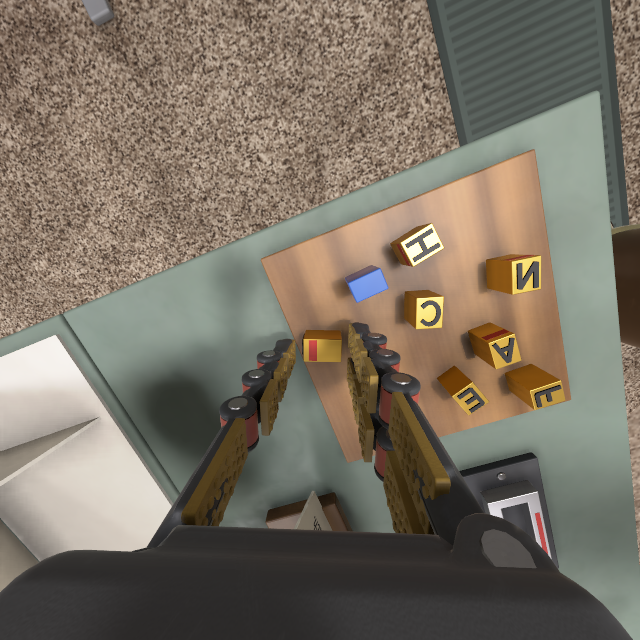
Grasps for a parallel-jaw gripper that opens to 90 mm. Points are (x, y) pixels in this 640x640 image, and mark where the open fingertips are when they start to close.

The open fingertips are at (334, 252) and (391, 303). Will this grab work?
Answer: Yes

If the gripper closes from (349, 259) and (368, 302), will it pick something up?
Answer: Yes

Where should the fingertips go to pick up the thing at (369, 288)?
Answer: [[351, 256], [372, 302]]

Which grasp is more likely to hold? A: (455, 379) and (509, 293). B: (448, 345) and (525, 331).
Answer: B

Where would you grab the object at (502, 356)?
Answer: [[460, 351], [514, 331]]

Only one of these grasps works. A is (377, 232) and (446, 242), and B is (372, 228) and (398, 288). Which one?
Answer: A

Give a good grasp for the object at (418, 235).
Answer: [[380, 237], [439, 255]]

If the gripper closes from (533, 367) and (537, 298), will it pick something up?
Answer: No

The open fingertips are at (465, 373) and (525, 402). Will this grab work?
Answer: No

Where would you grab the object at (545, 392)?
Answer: [[497, 391], [555, 371]]

